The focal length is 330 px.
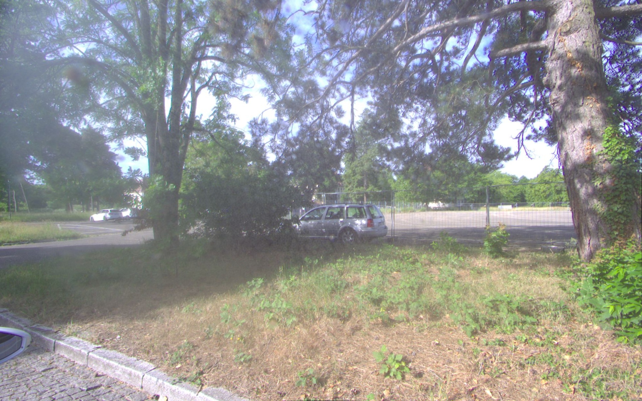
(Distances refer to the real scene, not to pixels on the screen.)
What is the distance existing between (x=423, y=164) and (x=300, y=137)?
4.81 m

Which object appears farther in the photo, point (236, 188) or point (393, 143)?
point (393, 143)

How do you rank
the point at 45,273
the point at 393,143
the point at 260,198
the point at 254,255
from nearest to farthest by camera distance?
the point at 45,273, the point at 254,255, the point at 260,198, the point at 393,143

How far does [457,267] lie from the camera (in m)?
6.20

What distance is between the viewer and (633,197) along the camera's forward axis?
14.1ft

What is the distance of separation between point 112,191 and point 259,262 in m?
3.73

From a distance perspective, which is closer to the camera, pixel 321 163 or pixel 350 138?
pixel 350 138

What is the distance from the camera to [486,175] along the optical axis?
480 inches

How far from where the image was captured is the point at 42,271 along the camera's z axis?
6.48 metres

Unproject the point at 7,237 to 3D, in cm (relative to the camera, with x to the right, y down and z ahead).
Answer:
(-1446, 138, 1510)

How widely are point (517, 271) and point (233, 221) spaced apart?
6701 mm

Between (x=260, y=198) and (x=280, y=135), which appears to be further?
(x=260, y=198)

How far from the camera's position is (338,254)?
9081mm

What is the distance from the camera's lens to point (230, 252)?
9329mm

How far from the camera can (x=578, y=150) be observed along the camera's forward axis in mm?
4723

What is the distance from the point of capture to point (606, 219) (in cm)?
443

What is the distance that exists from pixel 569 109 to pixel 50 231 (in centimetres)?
2184

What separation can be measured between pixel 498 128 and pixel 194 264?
34.4 feet

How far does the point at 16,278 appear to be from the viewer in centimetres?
586

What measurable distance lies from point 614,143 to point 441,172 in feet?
24.0

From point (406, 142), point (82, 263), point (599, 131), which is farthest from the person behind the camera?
point (406, 142)

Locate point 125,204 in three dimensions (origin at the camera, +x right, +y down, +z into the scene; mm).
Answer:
(-2860, -33, 4803)

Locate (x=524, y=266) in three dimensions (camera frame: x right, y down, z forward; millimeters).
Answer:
(4066, 1154, 6565)
